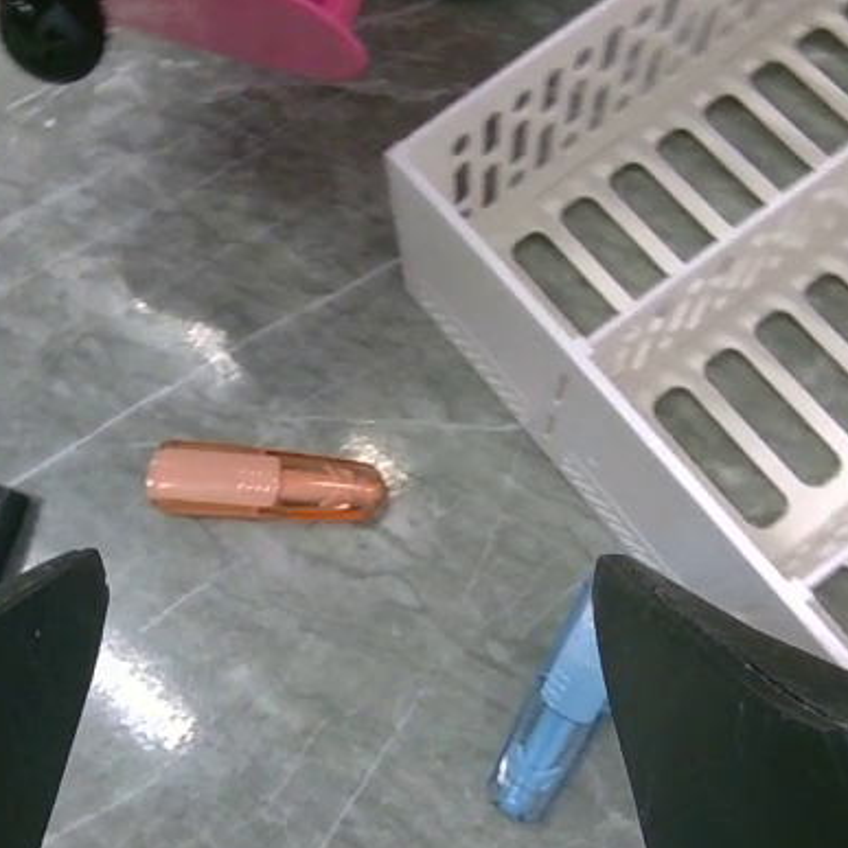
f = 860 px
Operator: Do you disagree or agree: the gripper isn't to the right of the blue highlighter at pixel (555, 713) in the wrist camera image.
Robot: agree
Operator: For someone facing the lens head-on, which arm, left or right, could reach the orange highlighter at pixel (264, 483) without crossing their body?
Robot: right
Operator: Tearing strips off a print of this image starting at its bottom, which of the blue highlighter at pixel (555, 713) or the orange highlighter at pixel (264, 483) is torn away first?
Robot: the blue highlighter
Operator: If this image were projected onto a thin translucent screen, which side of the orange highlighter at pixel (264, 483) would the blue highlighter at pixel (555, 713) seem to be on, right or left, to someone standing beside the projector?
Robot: right
